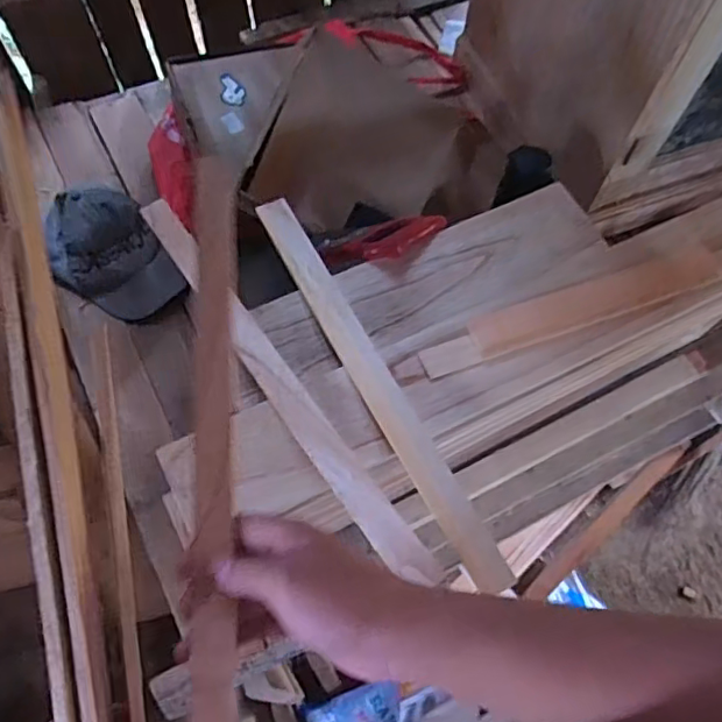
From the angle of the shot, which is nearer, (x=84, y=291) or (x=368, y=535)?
(x=368, y=535)

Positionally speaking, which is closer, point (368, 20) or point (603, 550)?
point (368, 20)

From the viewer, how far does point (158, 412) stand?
0.896 meters

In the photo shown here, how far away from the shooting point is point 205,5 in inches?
50.23

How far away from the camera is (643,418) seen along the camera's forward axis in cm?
94.4

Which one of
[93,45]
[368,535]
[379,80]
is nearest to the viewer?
[368,535]

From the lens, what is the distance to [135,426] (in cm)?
88.8

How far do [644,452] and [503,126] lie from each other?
60.1 cm

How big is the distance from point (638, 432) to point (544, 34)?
60.5cm

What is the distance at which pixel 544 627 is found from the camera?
1.220 ft

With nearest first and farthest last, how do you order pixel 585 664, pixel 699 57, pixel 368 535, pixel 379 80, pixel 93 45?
pixel 585 664, pixel 368 535, pixel 699 57, pixel 379 80, pixel 93 45

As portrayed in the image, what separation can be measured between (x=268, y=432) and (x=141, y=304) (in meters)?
0.416

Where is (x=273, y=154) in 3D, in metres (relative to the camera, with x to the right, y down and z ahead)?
(-0.116, -0.273, 0.866)

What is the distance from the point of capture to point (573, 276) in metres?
0.751

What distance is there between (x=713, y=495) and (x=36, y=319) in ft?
5.074

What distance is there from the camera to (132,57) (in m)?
1.288

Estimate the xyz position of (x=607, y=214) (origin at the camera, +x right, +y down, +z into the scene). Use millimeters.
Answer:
(392, -233, 1045)

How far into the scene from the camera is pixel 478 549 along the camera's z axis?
0.580 meters

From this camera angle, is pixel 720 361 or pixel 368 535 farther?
pixel 720 361

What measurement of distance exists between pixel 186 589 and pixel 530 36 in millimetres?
952

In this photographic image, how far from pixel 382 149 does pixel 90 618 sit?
728 millimetres

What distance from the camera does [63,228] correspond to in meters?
0.960

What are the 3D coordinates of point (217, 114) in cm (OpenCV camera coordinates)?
(-21.7, -37.1, 98.8)
